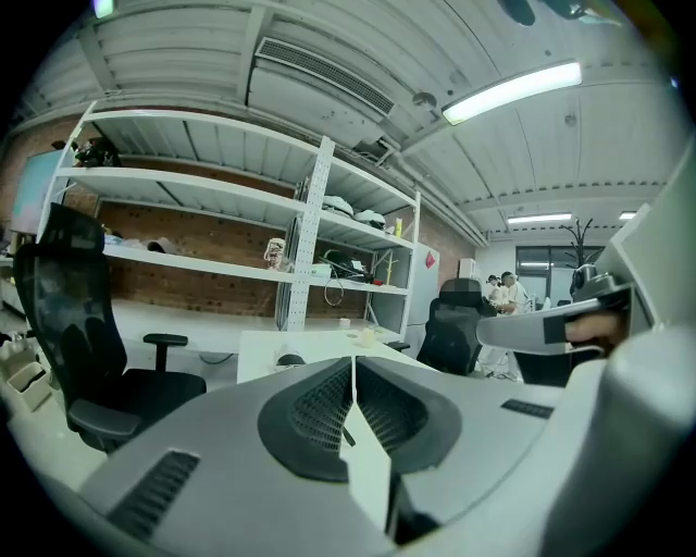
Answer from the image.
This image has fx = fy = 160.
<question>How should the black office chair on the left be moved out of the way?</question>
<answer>Hold its backrest and push gently.</answer>
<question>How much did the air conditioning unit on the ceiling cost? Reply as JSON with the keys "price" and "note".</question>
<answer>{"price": null, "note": "The price can't be told from the photo."}</answer>
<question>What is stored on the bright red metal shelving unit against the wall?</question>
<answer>The shelving unit is white, not red, and it holds a few assorted items such as a patterned container and some cables.</answer>
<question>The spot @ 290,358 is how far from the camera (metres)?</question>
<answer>0.38</answer>
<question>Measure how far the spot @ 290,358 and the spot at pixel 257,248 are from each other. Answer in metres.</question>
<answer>1.26</answer>
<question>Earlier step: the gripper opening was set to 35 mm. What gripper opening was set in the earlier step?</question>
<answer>35 mm</answer>
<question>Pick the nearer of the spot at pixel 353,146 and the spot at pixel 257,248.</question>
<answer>spot at pixel 257,248</answer>
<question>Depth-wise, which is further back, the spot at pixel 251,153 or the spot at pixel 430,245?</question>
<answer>spot at pixel 430,245</answer>
